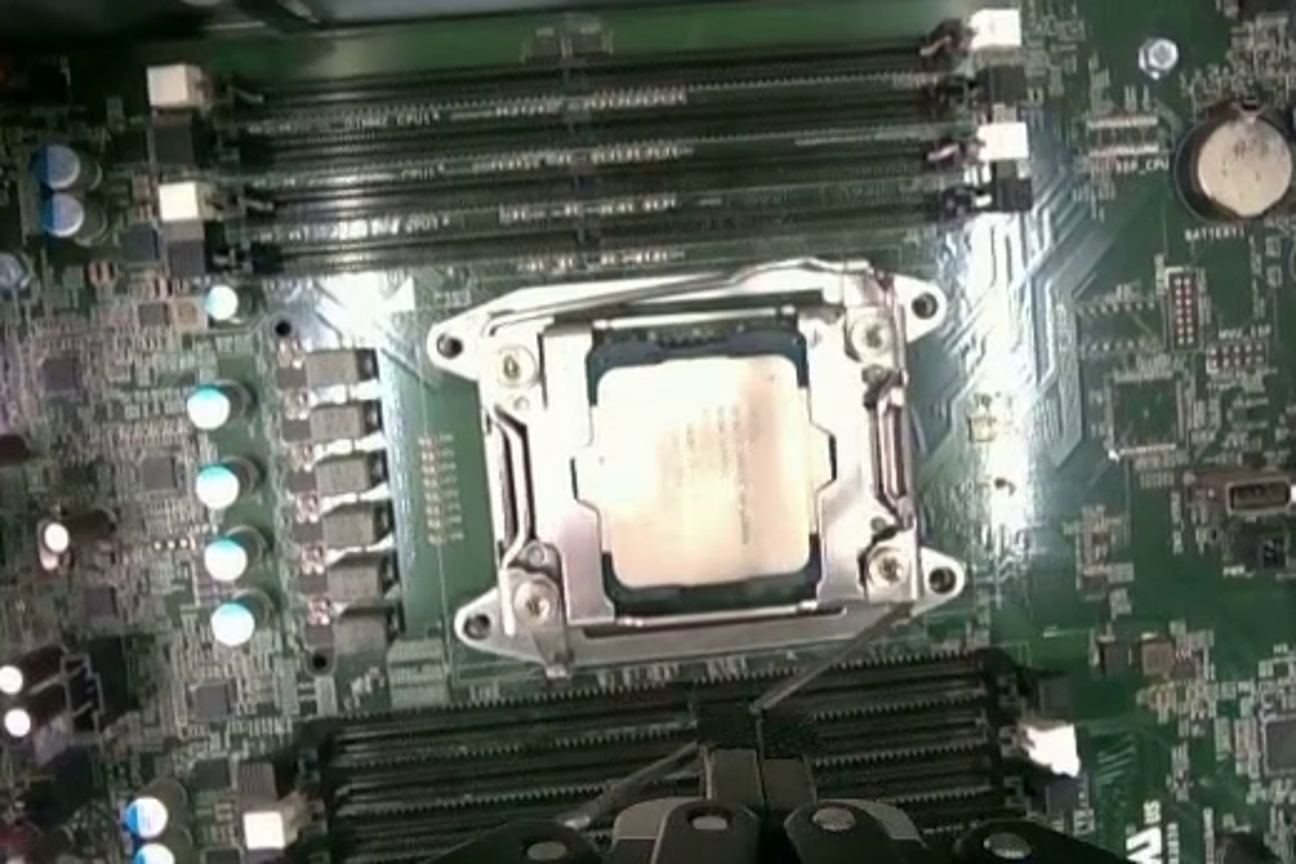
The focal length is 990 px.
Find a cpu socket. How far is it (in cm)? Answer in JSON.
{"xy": [700, 440], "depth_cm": 19.2}
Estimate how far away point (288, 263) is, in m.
0.192
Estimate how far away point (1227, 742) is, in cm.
21.1
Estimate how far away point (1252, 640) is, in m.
0.210
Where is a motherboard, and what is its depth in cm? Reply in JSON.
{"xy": [415, 415], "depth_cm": 19.6}
